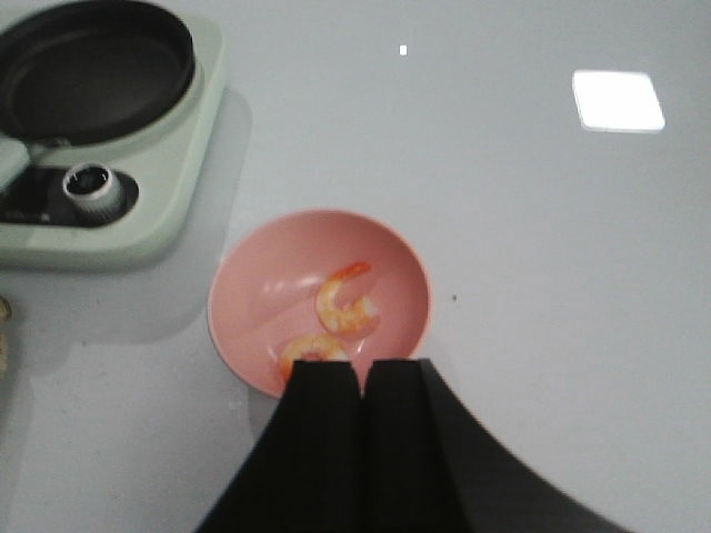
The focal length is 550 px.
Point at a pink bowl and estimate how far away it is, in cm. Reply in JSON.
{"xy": [261, 279], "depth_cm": 36.8}
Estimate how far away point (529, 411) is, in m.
0.349
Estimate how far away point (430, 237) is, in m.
0.422
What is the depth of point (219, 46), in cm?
45.8
